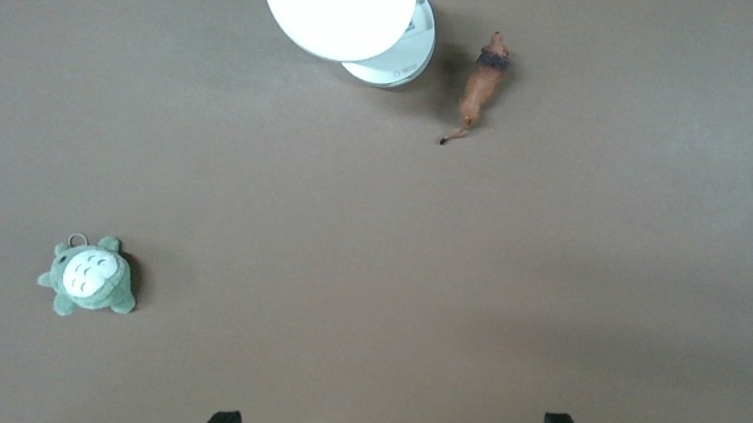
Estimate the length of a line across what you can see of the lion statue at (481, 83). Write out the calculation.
Real size ~ 12.7 cm
Endpoints: (454, 139), (502, 42)
Size in pixels = sqrt((502 - 454)**2 + (139 - 42)**2) = 108 px
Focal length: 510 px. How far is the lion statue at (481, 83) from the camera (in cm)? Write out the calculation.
Depth = focal length * real size / size in pixels = 510 * 12.7 / 108 = 60.0 cm
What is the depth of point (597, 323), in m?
0.659
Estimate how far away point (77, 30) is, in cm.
61.2
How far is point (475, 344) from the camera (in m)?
0.670
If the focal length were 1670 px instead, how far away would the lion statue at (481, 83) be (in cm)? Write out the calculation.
Depth = focal length * real size / size in pixels = 1670 * 12.7 / 108 = 196.4 cm
